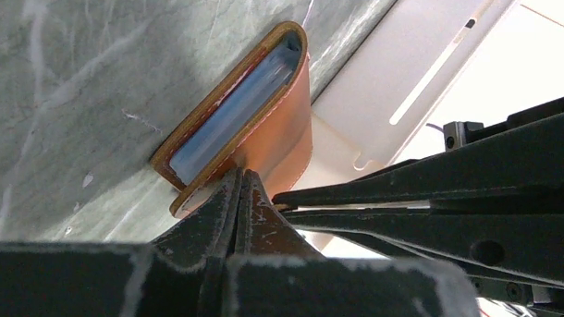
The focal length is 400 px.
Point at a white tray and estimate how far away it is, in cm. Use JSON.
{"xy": [423, 64], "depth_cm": 24.5}
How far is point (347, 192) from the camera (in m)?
0.154
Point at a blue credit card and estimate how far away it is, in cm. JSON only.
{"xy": [239, 115], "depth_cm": 14.0}
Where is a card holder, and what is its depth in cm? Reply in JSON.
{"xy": [283, 138], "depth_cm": 16.1}
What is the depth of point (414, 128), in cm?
23.6
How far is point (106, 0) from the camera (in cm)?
7.8
